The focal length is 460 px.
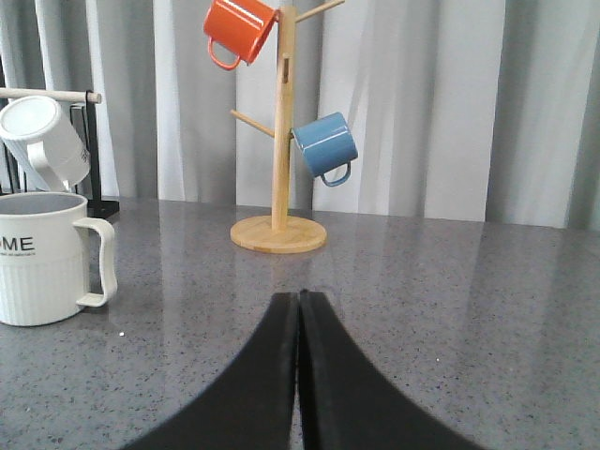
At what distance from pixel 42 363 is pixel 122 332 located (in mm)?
63

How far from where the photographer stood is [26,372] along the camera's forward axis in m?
0.34

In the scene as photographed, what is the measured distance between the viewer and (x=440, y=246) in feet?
2.08

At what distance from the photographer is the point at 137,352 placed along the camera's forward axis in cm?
36.4

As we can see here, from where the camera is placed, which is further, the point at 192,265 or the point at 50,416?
the point at 192,265

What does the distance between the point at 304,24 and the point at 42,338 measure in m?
0.57

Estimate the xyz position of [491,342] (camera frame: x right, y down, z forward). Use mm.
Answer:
(167, 110, 398)

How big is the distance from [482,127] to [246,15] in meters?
0.39

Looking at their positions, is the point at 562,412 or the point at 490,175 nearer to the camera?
the point at 562,412

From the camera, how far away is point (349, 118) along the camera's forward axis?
73.0 centimetres

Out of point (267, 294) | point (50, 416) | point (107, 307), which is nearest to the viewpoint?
point (50, 416)

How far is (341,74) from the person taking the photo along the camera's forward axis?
0.71 metres

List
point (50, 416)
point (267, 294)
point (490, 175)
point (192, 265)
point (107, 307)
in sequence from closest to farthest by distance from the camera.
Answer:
1. point (50, 416)
2. point (107, 307)
3. point (267, 294)
4. point (192, 265)
5. point (490, 175)

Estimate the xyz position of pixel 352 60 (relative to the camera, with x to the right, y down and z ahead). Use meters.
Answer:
(0.084, -0.233, 0.703)

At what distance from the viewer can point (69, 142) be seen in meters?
0.60

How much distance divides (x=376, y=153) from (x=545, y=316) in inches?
14.84

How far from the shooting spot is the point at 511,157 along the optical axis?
0.73 m

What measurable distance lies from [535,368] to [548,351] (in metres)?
0.04

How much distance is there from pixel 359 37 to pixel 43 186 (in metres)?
0.48

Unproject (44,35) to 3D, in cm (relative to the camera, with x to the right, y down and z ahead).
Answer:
(-40.7, -28.9, 75.2)

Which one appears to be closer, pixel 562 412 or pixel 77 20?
pixel 562 412

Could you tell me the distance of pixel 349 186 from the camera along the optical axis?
0.77 m

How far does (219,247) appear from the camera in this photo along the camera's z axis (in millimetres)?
592
